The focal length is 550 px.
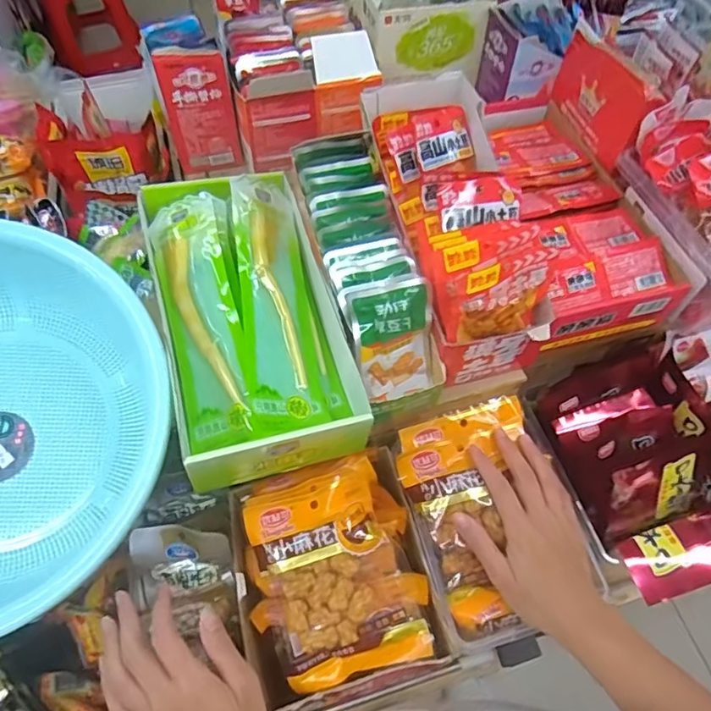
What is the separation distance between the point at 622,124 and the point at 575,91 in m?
0.081

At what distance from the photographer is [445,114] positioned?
0.517 metres

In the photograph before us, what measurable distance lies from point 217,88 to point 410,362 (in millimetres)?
359

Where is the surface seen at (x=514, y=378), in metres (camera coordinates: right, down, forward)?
(0.152, 0.022, 0.526)

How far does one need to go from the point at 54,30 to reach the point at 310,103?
2.395 meters

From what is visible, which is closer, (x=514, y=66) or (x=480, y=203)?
(x=480, y=203)

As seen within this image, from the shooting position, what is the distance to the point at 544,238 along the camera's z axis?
0.540 metres

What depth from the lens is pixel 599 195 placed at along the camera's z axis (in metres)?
0.575

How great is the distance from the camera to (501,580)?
18.25 inches

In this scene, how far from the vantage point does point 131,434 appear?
1.695 ft

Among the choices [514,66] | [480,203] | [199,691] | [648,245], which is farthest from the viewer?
[514,66]

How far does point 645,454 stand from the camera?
1.737 ft

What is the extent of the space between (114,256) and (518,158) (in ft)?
1.553

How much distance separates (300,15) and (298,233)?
263mm

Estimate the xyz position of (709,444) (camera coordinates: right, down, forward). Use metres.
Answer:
(0.335, 0.084, 0.518)

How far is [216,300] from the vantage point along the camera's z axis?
496mm

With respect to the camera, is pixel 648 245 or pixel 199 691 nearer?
pixel 199 691

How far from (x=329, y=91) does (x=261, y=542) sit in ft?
1.455

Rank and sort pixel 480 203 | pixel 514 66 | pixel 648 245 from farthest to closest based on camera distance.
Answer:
pixel 514 66 > pixel 648 245 > pixel 480 203

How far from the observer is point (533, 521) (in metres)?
0.476

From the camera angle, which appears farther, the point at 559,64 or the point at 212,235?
the point at 559,64

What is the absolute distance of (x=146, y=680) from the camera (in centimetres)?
40.7

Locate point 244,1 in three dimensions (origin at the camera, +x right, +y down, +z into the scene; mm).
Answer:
(-141, -449, 695)
